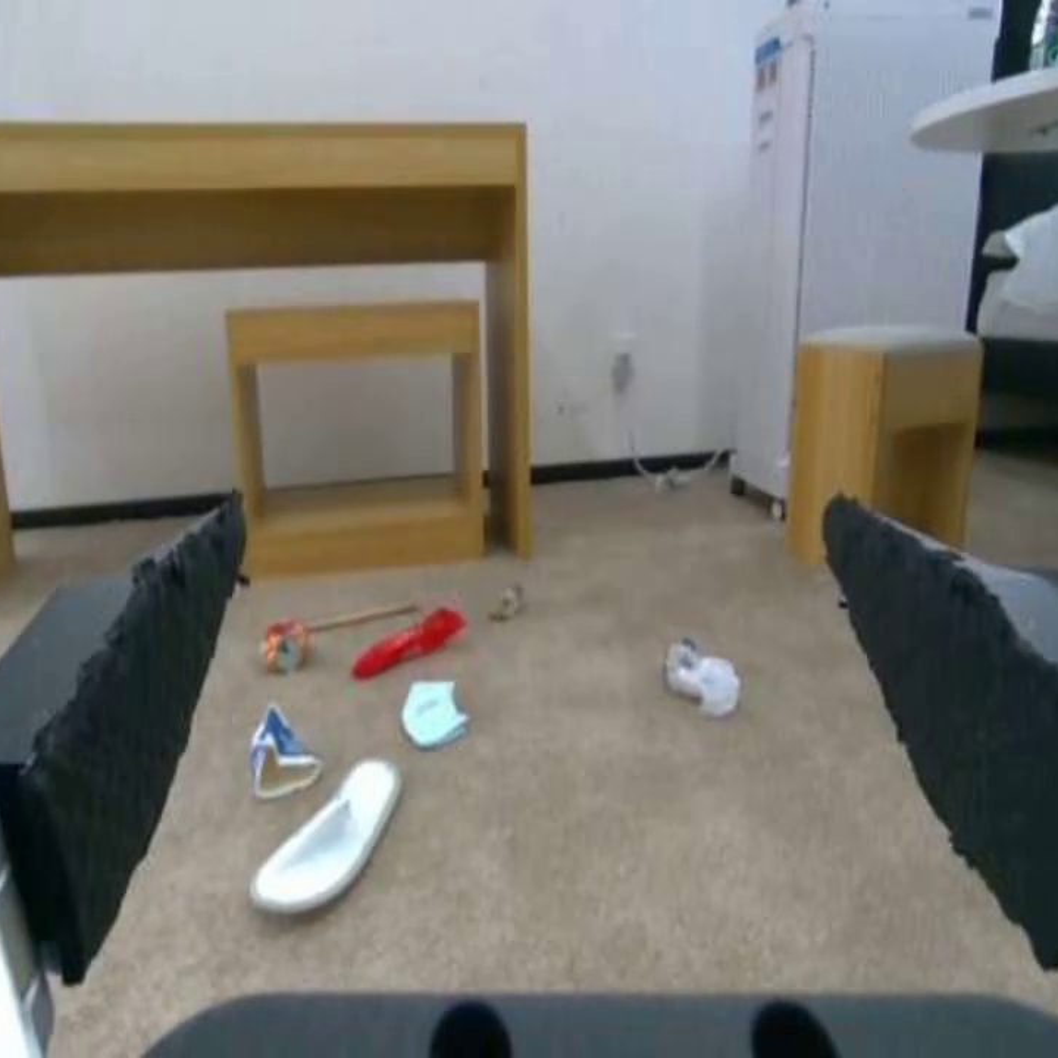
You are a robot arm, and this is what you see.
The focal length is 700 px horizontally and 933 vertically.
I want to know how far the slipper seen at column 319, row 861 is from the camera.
That's 81.0cm.

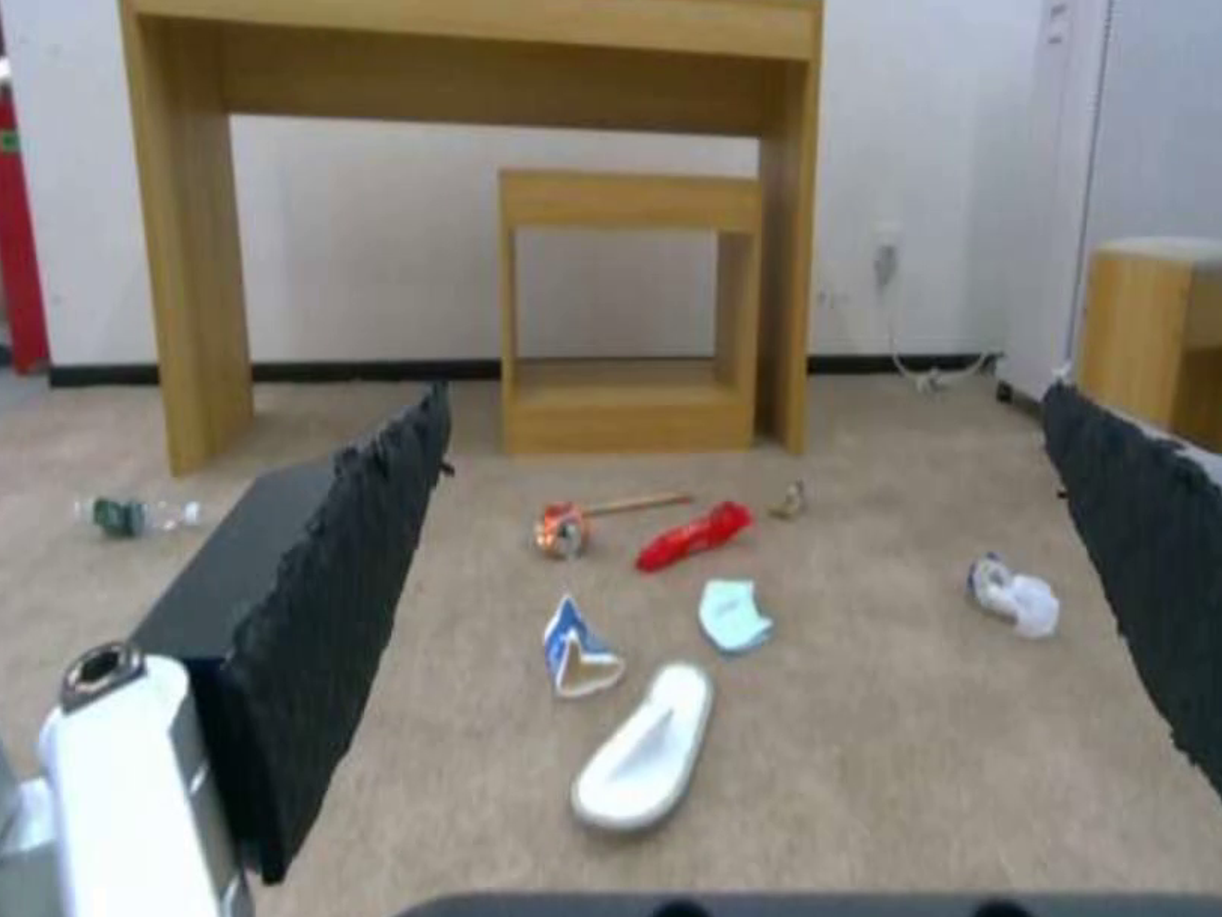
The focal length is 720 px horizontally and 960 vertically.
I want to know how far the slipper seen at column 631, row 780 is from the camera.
That's 75.5cm.

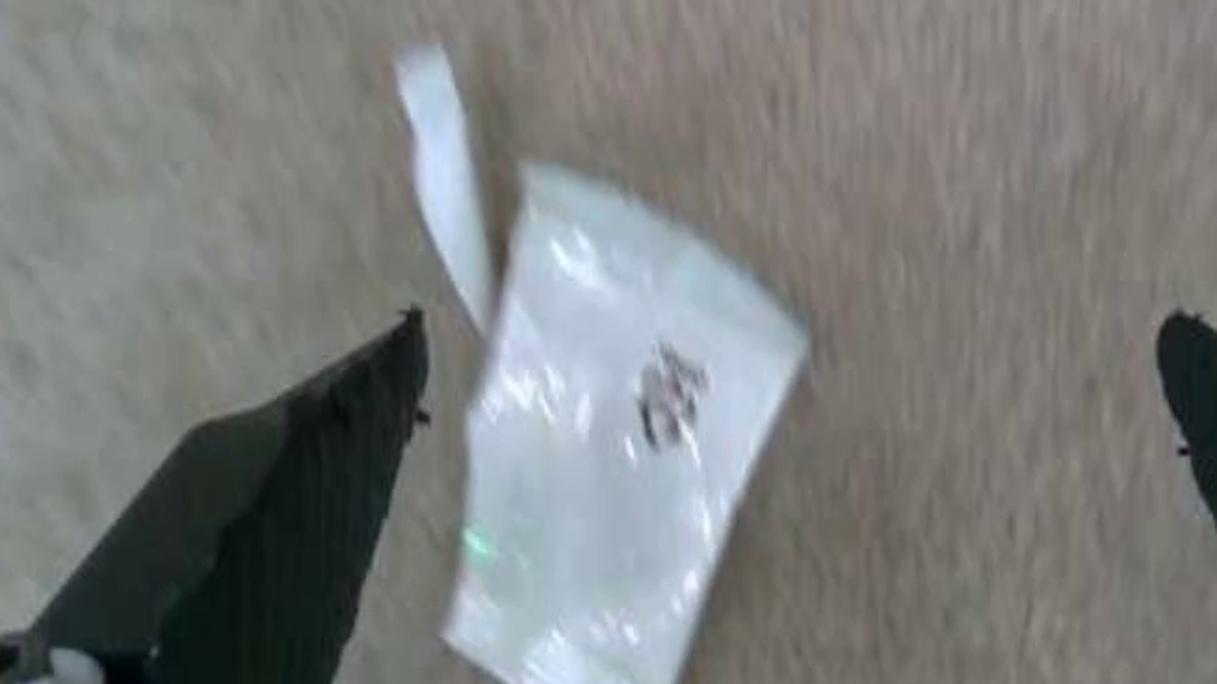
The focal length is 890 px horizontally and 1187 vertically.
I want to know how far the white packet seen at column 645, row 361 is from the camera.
That's 17.6cm.

